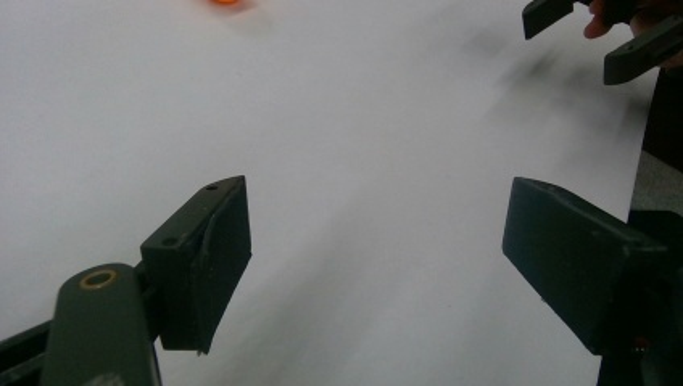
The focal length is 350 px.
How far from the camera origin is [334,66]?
0.252 metres

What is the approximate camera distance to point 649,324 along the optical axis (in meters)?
0.065

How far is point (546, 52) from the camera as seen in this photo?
1.064 feet

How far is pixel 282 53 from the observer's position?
0.248 meters

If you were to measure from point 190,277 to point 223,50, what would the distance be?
0.211 meters

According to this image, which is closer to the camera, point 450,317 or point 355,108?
point 450,317

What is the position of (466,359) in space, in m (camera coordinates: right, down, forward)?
(0.053, 0.071, 0.147)

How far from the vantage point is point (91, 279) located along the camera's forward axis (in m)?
0.065

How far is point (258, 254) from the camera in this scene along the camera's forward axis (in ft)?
0.517

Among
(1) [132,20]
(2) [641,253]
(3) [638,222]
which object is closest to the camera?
(2) [641,253]

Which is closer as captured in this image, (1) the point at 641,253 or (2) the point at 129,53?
(1) the point at 641,253

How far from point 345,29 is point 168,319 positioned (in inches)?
10.58

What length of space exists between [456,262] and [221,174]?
127 millimetres

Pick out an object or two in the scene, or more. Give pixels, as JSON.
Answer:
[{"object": "orange ball", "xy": [224, 2]}]

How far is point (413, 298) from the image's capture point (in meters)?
0.158

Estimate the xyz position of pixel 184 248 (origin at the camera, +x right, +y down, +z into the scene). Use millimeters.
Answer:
(-30, 11, 66)

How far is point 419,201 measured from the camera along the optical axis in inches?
7.58

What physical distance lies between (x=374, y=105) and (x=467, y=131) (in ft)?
0.216
